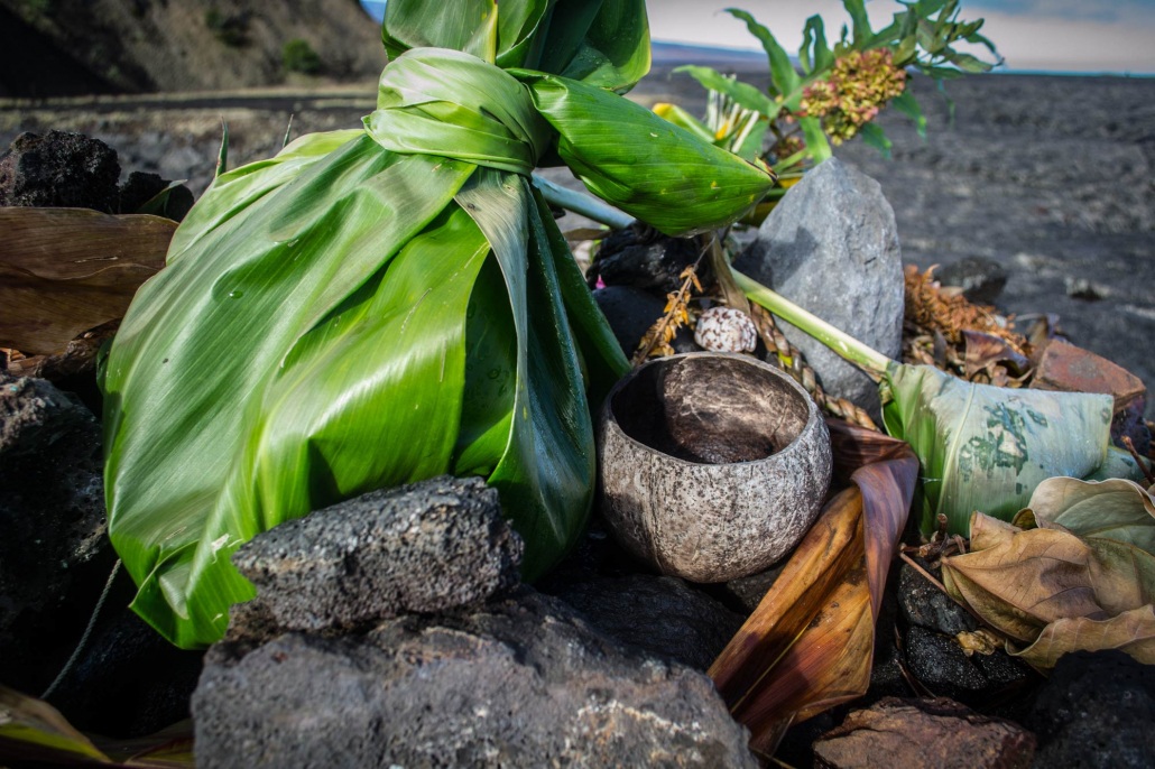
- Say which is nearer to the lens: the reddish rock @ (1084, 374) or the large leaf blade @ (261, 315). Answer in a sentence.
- The large leaf blade is closest.
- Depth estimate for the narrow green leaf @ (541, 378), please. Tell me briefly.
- About 38.2 cm.
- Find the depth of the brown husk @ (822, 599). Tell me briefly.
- 39.8 cm or so.
